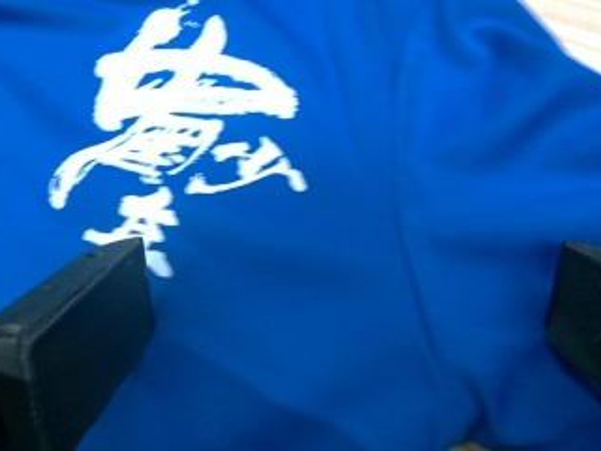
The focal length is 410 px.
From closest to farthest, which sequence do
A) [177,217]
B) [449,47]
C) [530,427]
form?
1. [530,427]
2. [177,217]
3. [449,47]

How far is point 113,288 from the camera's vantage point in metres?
0.07

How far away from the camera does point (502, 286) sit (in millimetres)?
88

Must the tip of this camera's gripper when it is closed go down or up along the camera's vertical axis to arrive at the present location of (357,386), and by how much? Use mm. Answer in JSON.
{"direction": "down", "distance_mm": 25}

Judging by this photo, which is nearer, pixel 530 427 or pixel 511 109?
pixel 530 427

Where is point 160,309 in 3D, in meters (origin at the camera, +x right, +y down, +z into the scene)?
(-0.030, 0.018, 0.089)

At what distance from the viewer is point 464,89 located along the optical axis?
0.375 feet

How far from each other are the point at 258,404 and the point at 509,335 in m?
0.05

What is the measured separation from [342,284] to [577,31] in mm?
127

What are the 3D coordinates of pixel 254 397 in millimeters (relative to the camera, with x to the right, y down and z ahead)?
(-9, 33, 80)

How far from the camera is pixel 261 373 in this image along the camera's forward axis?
0.08 metres

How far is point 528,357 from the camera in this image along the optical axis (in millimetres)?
81

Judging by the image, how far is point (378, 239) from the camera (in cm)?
9.4

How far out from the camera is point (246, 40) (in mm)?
128

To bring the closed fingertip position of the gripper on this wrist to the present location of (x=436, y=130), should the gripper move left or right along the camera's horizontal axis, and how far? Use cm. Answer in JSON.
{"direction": "right", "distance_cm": 2.4}

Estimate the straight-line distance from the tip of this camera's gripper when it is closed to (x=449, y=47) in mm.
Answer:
72

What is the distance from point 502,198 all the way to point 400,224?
0.082 ft

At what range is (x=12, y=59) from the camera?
0.415 feet

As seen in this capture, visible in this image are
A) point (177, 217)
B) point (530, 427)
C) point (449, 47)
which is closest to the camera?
point (530, 427)

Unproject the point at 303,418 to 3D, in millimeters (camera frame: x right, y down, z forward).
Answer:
(1, 37, 78)

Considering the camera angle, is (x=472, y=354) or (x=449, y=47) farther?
(x=449, y=47)

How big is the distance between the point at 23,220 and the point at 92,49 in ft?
0.20

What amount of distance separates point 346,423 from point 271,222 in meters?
0.04

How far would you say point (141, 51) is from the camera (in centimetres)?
12.8

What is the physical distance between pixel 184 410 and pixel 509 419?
0.06 meters

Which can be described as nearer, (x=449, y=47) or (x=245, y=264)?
(x=245, y=264)

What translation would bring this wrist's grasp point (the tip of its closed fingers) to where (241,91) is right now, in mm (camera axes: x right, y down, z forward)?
(-29, -45, 6)
